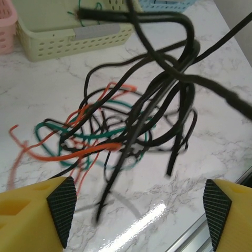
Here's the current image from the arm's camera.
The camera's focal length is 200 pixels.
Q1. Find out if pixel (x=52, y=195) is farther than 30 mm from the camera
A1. yes

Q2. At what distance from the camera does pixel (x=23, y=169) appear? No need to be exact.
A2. That's 295 mm.

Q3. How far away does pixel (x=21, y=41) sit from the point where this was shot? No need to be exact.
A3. Roughly 317 mm.

